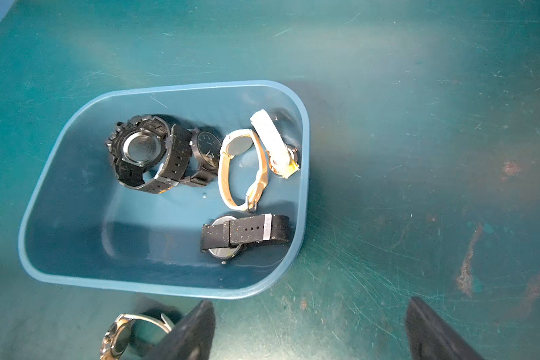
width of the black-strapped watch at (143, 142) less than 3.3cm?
No.

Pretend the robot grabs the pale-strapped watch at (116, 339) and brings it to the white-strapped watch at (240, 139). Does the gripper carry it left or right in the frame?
Right.

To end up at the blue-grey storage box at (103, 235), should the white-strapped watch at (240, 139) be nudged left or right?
Left.

